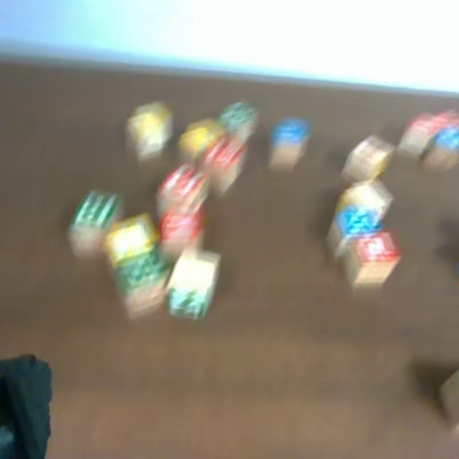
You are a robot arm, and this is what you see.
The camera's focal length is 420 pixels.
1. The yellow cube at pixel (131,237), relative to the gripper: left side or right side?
Left.
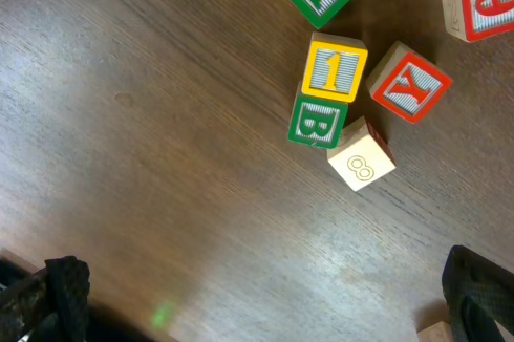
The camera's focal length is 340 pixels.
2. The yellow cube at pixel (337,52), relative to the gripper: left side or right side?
Right.
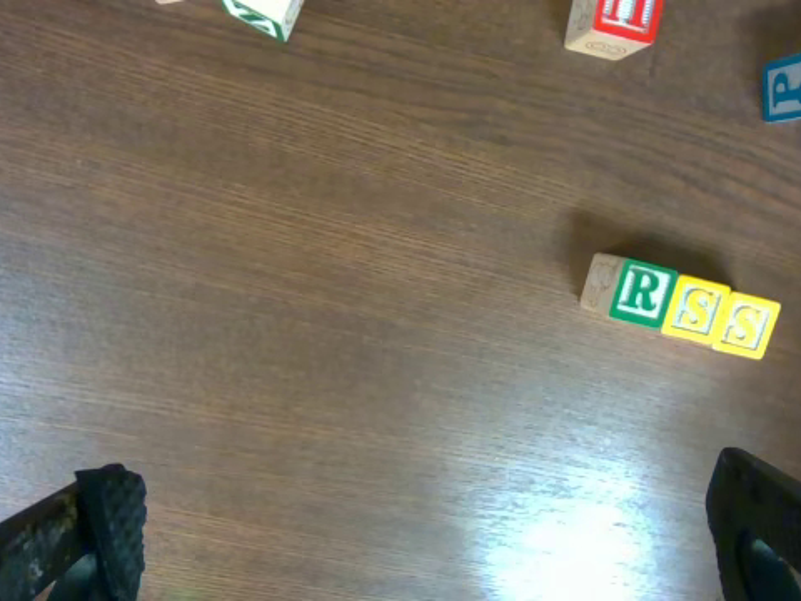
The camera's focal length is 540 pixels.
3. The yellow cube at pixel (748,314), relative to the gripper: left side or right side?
Right.
